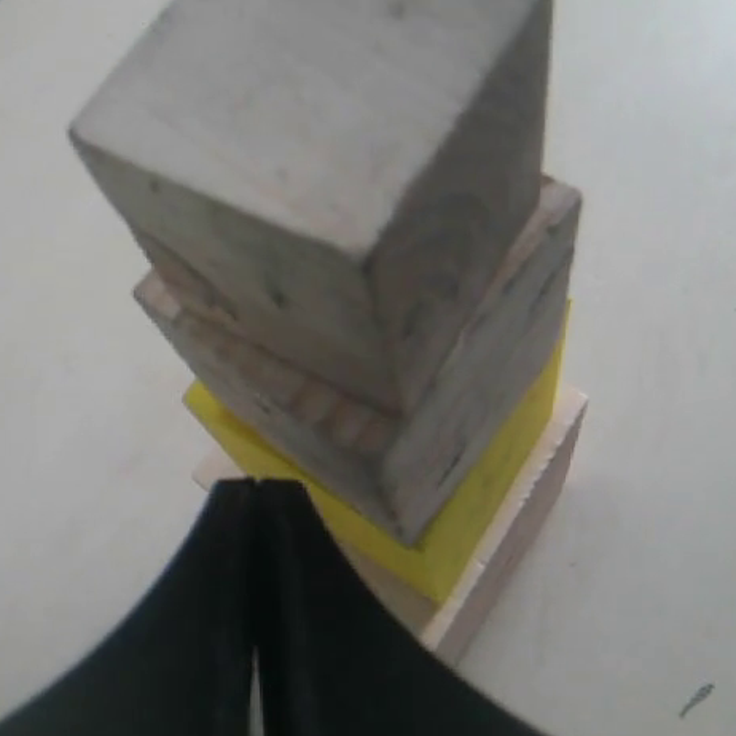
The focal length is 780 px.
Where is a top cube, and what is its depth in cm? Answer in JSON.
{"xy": [317, 150], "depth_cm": 7.6}
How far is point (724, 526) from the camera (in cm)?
25.7
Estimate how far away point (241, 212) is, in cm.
7.5
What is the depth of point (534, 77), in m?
0.084
